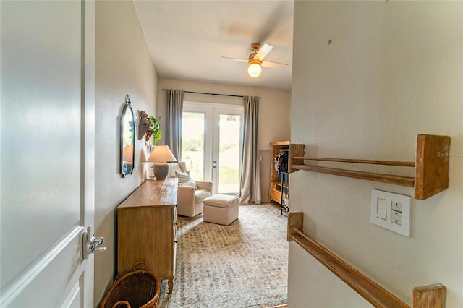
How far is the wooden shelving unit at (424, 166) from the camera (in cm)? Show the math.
Edges: (289, 166), (448, 166)
Physical size ≈ 38.4 cm
Size in pixels = 448 - 289 = 159 px
Focal length ≈ 200 px
Distance from the camera = focal length · physical size / size in pixels = 200 · 38.4 / 159 = 48.3 cm
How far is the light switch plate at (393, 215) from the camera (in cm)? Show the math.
Edges: (372, 189), (409, 236)
Physical size ≈ 18.8 cm
Size in pixels = √((409 - 372)² + (236 - 189)²) = 60 px
Distance from the camera = focal length · physical size / size in pixels = 200 · 18.8 / 60 = 62.7 cm
